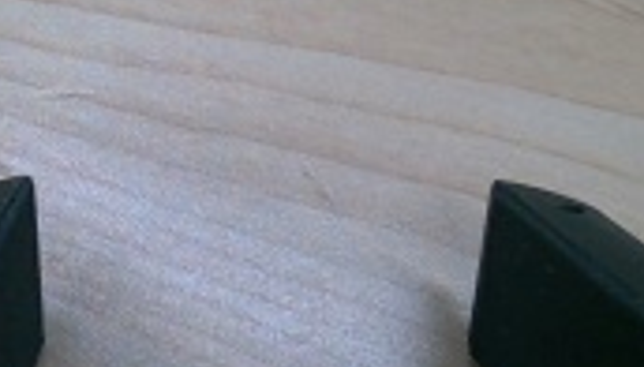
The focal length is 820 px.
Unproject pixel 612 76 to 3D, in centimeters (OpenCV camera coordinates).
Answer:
(4.5, -1.7, 13.8)

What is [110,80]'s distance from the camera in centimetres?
12.5

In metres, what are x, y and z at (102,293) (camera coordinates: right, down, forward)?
(-0.030, 0.015, 0.107)

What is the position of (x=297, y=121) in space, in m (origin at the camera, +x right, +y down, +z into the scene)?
(-0.004, -0.009, 0.126)

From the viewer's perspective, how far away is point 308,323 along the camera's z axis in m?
0.11

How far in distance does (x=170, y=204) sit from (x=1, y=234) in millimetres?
40

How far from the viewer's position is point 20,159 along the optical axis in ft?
0.38

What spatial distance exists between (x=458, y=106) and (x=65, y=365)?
7.1cm

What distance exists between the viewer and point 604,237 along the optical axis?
3.35 inches

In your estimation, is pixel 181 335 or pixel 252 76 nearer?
pixel 181 335

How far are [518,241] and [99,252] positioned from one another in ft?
0.18

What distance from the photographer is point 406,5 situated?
0.14 meters

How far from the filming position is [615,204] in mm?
126

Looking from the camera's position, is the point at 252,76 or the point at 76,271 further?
the point at 252,76

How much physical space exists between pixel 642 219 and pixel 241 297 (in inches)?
2.33

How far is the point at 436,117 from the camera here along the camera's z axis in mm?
130

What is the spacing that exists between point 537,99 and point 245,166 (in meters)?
0.05

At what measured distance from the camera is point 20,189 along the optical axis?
0.09 m

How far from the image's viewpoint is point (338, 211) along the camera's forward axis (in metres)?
0.12
